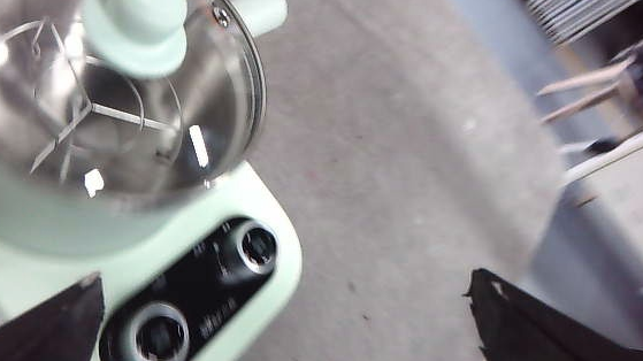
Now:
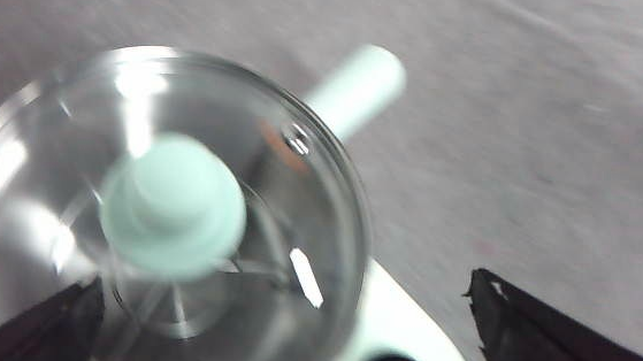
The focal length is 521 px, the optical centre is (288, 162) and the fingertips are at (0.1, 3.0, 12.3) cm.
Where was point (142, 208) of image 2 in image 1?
[130, 5]
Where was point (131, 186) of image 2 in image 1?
out of view
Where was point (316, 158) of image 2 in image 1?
[232, 38]
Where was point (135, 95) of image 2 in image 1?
out of view
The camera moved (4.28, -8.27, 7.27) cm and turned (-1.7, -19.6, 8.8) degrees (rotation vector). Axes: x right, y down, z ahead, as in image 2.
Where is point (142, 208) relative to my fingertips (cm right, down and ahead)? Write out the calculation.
In image 1: (130, 5)
Lens distortion: small
Corrected for the turn = (130, 5) rotated by (1.7, 19.6, -8.8) degrees = (289, 8)
Parallax in y = 8 − 208 = -200 px
Pixels from centre = 8 − 162 = -154 px
Depth = (focal length × move down − pixels from centre × move ahead) / parallax = (521 × (-8.27) − (-154) × 7.27) / (-200) = (-4308.67 − (-1119.58)) / (-200) = -3189.09 / (-200) = 15.9 cm
Right of the camera = (x − centre x) × depth / focal length = (142 − 288) × 15.9 / 521 = -4.5 cm
Down from the camera = (y − centre y) × depth / focal length = (208 − 162) × 15.9 / 521 = 1.4 cm
Offset = (right, down, depth) − fingertips = (-4.5, 1.4, 15.9) − (0.1, 3.0, 12.3) = (-4.6, -1.6, 3.6) cm
Would the fingertips close on that exact spot? no
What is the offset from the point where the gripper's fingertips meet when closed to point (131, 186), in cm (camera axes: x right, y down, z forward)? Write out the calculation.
In image 1: out of view, so can't triangulate
Estimated depth ≈ 16.8 cm
Right of the camera = (x − centre x) × depth / focal length = (131 − 288) × 16.8 / 521 = -5.1 cm
Down from the camera = (y − centre y) × depth / focal length = (186 − 162) × 16.8 / 521 = 0.8 cm
Offset = (right, down, depth) − fingertips = (-5.1, 0.8, 16.8) − (0.1, 3.0, 12.3) = (-5.2, -2.2, 4.5) cm
Would the fingertips close on that exact spot? no
